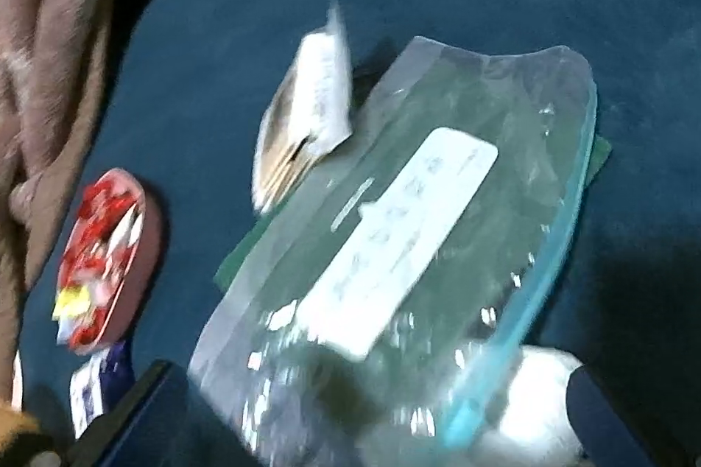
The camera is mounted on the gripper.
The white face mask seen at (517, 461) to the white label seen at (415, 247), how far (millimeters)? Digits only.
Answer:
84
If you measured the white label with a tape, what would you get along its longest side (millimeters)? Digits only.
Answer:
98
